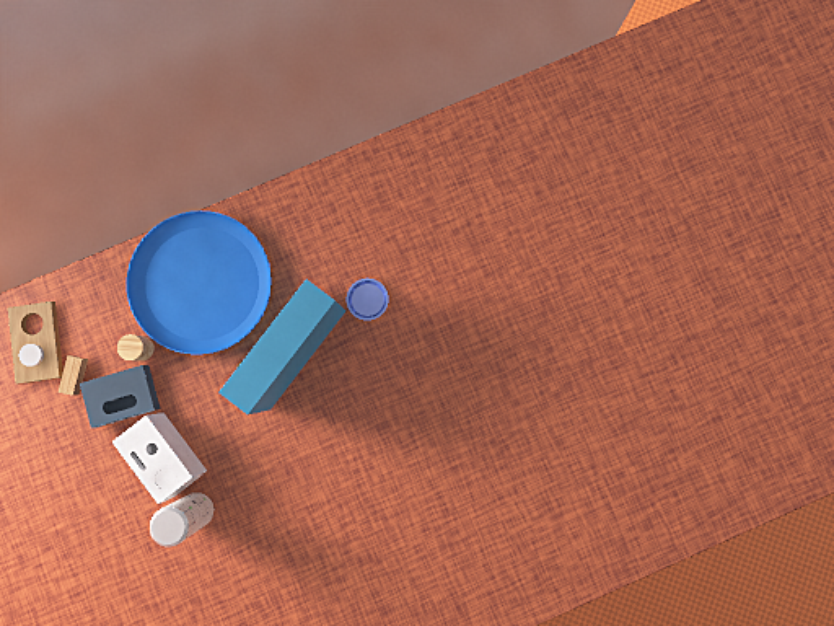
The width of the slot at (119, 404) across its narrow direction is 2.0 cm.
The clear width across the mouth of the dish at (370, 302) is 5.9 cm.
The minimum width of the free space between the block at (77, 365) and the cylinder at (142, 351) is 6.4 cm.
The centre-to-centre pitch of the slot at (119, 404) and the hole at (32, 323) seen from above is 19.0 cm.
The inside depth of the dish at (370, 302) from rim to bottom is 0.9 cm.
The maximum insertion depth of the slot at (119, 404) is 2.1 cm.
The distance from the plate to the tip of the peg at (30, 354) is 0.8 cm.
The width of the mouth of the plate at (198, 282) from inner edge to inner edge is 21.9 cm.
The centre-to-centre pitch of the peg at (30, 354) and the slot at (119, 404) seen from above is 16.0 cm.
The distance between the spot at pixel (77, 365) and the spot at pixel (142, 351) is 11.2 cm.
